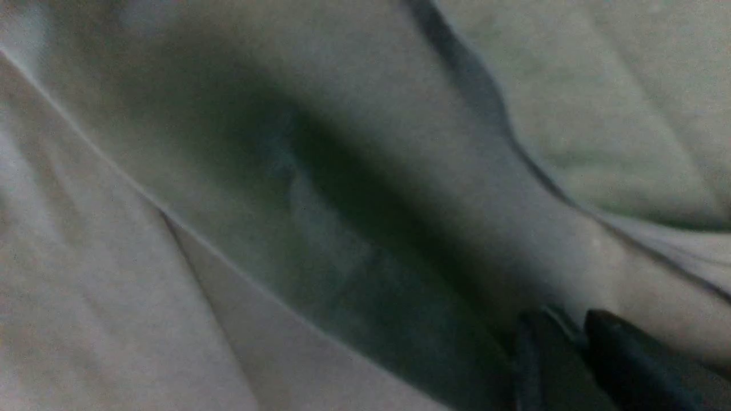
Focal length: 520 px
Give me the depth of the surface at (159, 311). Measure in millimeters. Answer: approx. 155 millimeters
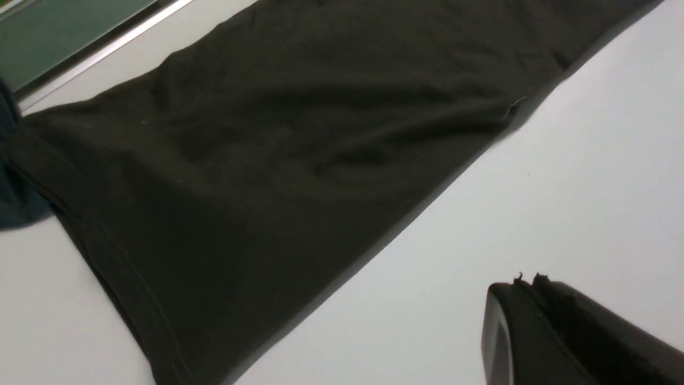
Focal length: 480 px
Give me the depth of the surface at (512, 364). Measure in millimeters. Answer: approx. 88 millimeters
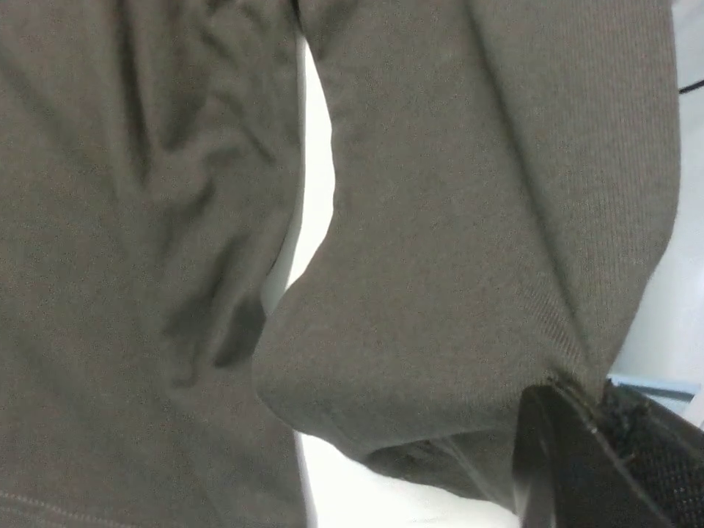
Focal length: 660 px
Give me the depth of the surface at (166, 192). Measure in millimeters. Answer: approx. 279 millimeters
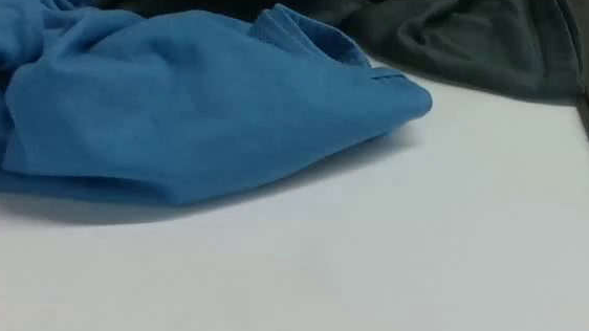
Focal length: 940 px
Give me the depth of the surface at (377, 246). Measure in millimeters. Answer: approx. 377 millimeters
